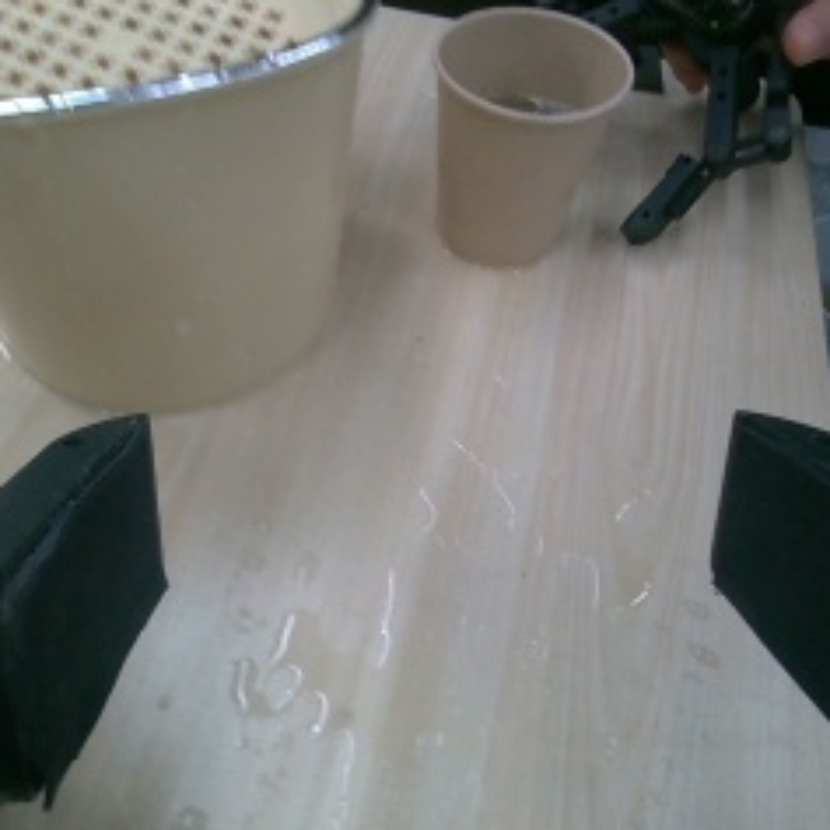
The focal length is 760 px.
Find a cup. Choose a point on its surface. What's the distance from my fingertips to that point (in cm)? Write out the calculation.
Where the fingertips would meet: pixel (429, 460), depth ≈ 11.4 cm
Cup: pixel (530, 68), depth ≈ 31.1 cm
Ahead = object depth - fingertip depth = 31.1 - 11.4 = 19.7 cm
Right of the fingertips ≈ 5.8 cm
Down from the fingertips ≈ -14.8 cm
Distance = √(ahead² + right² + down²) = √(19.7² + 5.8² + (-14.8)²) = 25.3 cm
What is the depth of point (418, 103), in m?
0.40
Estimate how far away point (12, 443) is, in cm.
26.7
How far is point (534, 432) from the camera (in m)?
0.28
